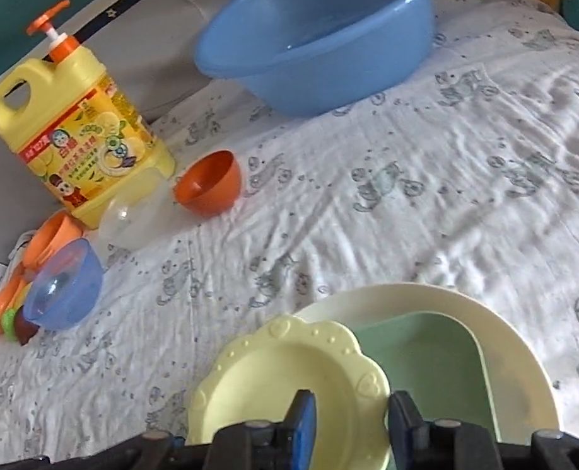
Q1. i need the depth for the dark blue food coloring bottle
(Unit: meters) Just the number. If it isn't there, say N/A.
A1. N/A

Q2. yellow plastic detergent jug visible? Yes or no?
A2. yes

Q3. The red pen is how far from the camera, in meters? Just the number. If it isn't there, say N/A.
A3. N/A

Q4. I want to know how far point column 29, row 365 is from the camera. (Unit: meters) Just the number.
A4. 0.453

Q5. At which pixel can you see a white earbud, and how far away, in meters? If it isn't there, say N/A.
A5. N/A

